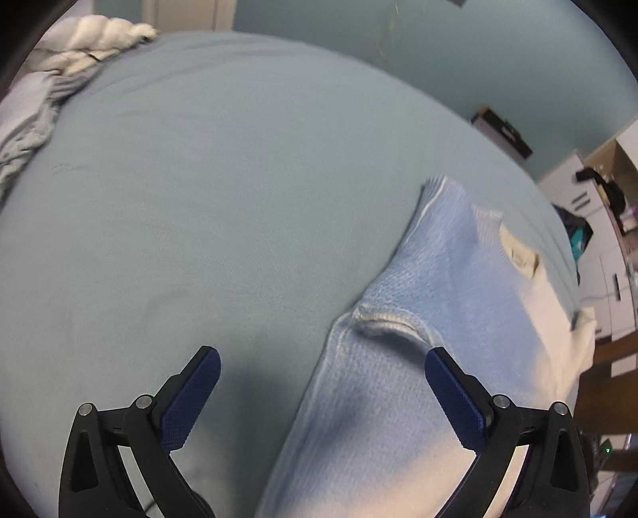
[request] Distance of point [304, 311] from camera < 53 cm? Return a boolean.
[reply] true
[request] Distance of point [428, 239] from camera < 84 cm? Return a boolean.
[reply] true
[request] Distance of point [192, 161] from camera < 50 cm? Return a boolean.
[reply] true
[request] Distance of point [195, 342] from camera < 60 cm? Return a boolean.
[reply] true
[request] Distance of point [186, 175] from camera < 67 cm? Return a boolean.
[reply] true
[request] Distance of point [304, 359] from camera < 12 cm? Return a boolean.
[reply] false
